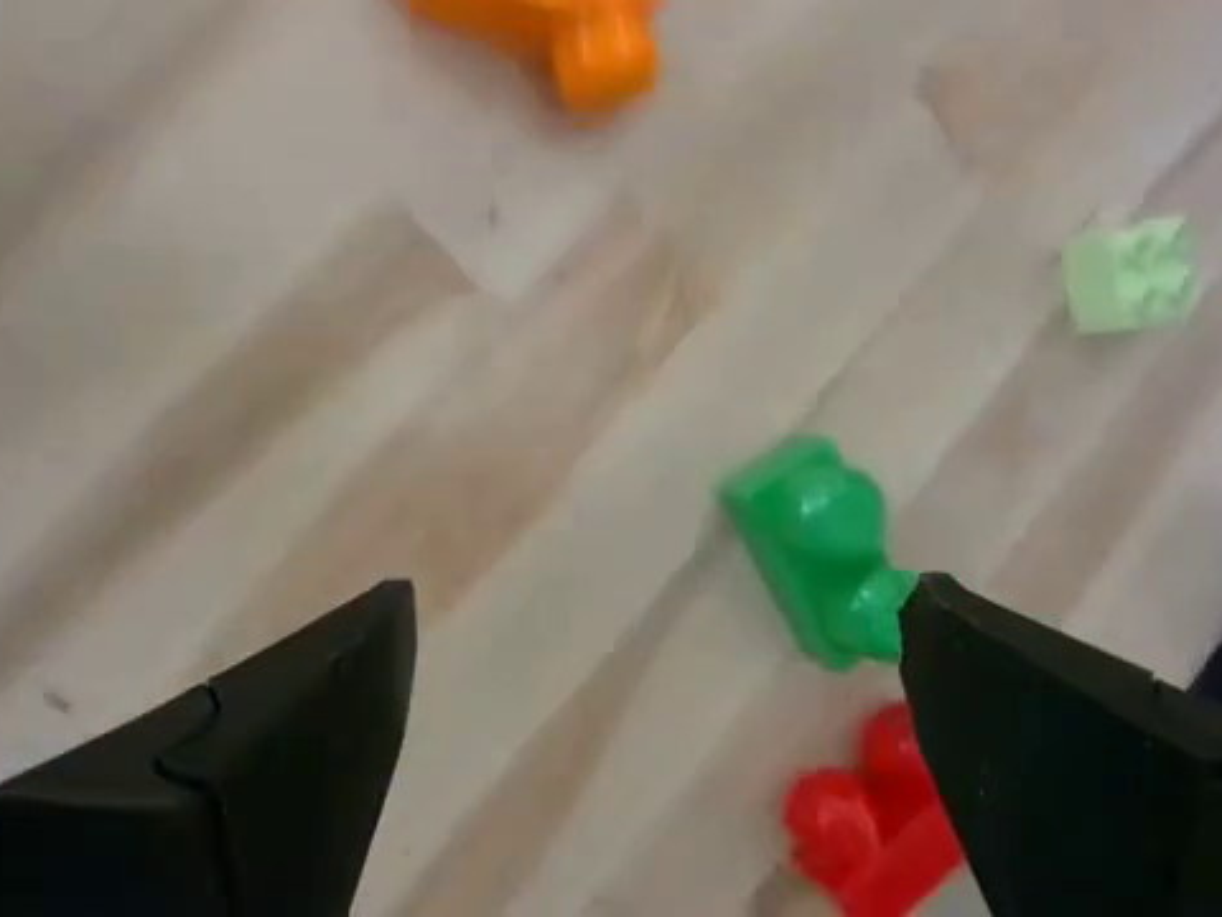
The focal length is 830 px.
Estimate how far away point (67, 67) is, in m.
0.193
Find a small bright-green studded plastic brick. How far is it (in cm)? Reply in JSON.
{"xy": [1129, 266], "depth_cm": 25.8}
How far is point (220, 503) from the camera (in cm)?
20.8
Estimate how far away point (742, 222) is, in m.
0.242
